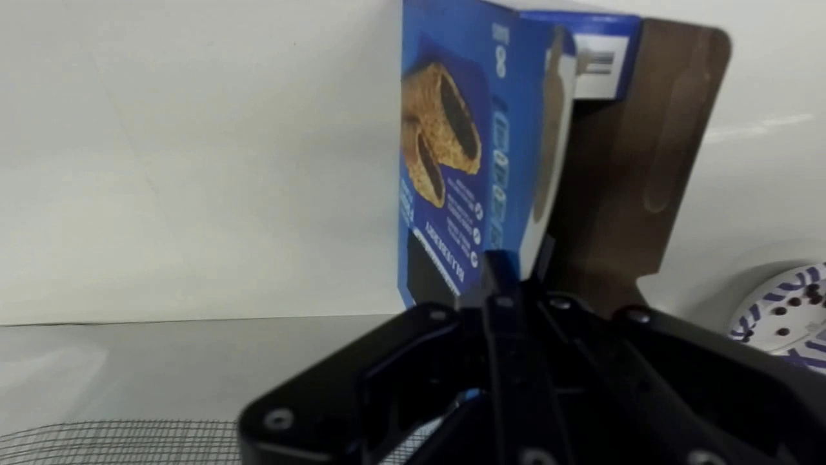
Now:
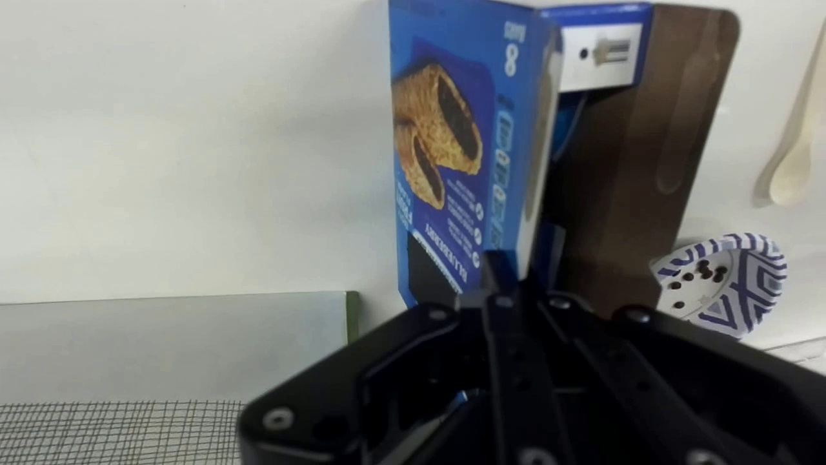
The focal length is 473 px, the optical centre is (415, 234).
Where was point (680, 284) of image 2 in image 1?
[785, 309]
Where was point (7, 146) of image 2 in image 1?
[130, 178]
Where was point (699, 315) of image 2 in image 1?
[806, 343]
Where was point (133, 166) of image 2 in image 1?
[238, 194]
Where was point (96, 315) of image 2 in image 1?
[199, 334]
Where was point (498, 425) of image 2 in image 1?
on the gripper
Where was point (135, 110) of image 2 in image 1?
[244, 142]
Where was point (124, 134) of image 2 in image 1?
[232, 164]
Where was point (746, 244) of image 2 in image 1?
out of view
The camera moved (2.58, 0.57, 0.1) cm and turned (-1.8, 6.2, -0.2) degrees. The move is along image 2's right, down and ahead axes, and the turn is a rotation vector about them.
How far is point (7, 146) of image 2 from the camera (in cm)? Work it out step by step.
Match in image 1: (130, 178)
Lens distortion: small
Corrected for the turn = (130, 178) rotated by (1.8, -6.2, 0.2) degrees = (54, 157)
Parallax in x = 54 - 7 = 47 px
Pixels from centre = 54 - 415 = -361 px
Depth = (focal length * move right - pixels from centre * move ahead) / parallax = (473 * 2.58 - (-361) * 0.1) / 47 = (1220.34 - (-36.1)) / 47 = 1256.44 / 47 = 26.7 cm
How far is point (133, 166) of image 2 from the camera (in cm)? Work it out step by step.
Match in image 1: (238, 194)
Lens distortion: small
Corrected for the turn = (238, 194) rotated by (1.8, -6.2, 0.2) degrees = (176, 176)
Parallax in x = 176 - 133 = 43 px
Pixels from centre = 176 - 415 = -239 px
Depth = (focal length * move right - pixels from centre * move ahead) / parallax = (473 * 2.58 - (-239) * 0.1) / 43 = (1220.34 - (-23.9)) / 43 = 1244.24 / 43 = 28.9 cm
